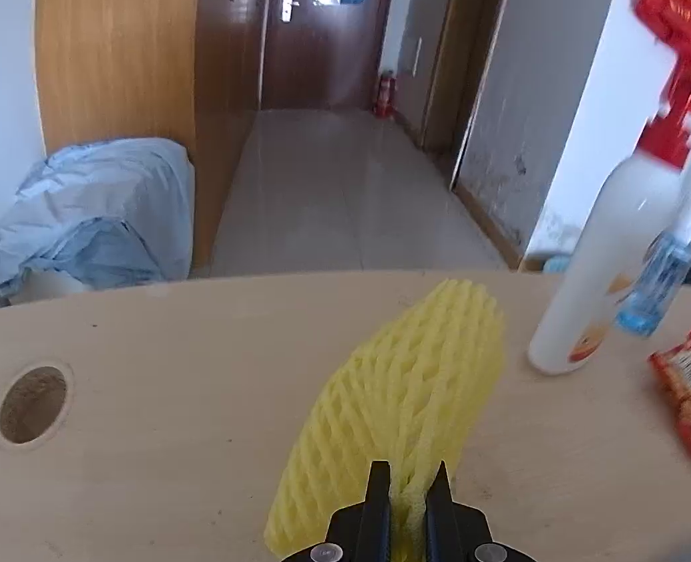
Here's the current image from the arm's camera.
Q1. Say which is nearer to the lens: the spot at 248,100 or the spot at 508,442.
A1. spot at 508,442

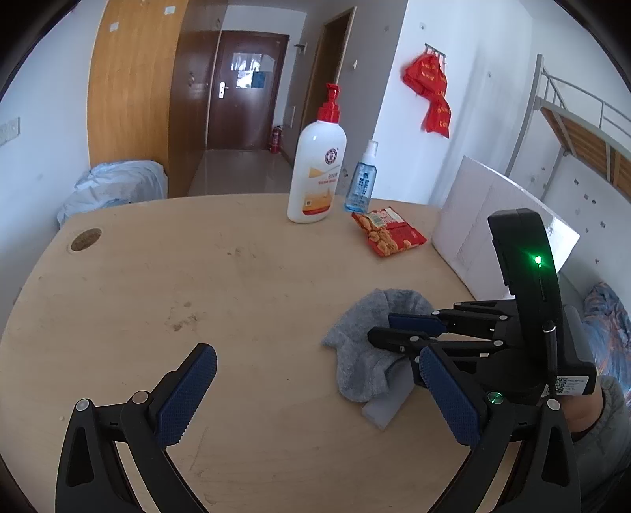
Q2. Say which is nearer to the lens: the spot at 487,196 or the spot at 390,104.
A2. spot at 487,196

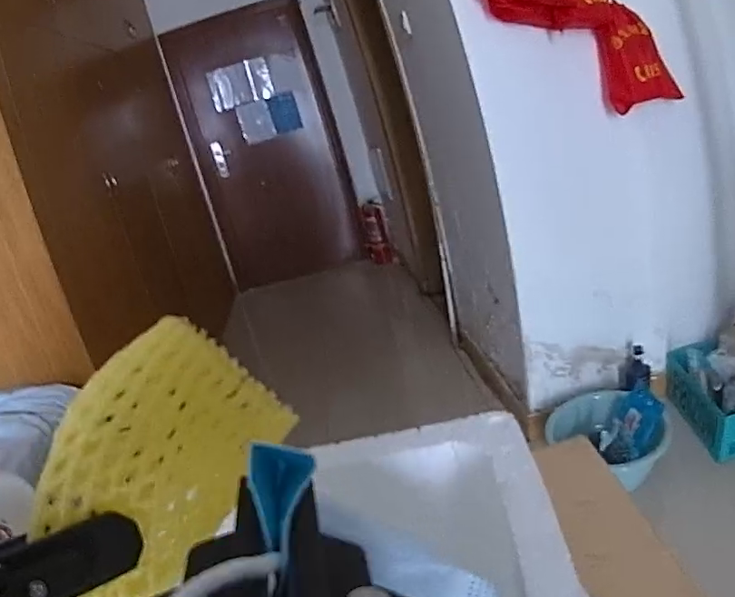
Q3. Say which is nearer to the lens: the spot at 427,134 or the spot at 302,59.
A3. spot at 427,134

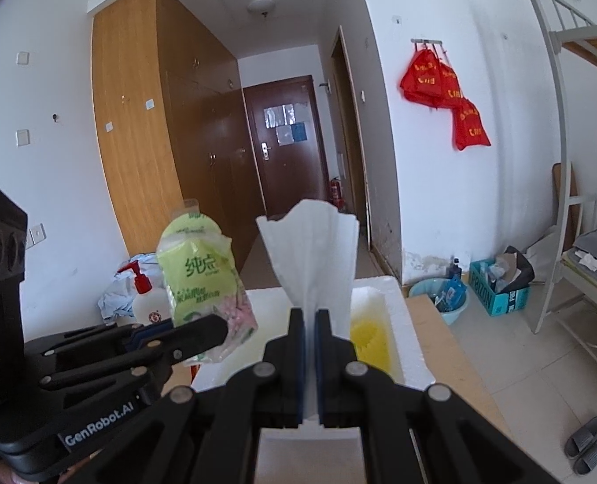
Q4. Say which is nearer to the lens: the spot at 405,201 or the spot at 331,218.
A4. spot at 331,218

